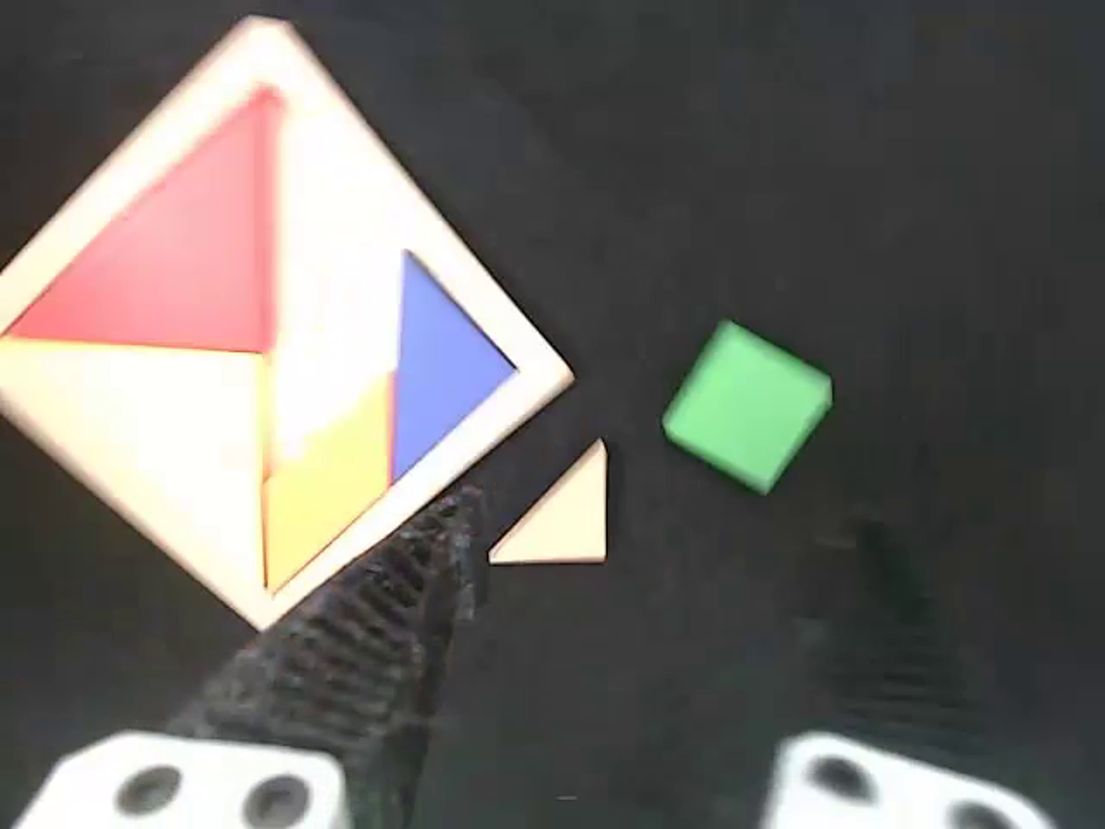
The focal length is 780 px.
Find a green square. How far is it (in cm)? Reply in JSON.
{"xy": [750, 405], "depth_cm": 22.8}
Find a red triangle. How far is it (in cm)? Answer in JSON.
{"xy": [175, 275], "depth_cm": 21.0}
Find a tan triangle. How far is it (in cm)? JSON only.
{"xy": [561, 527], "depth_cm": 24.2}
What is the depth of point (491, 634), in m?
0.25
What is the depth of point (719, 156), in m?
0.22
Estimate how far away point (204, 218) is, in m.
0.21
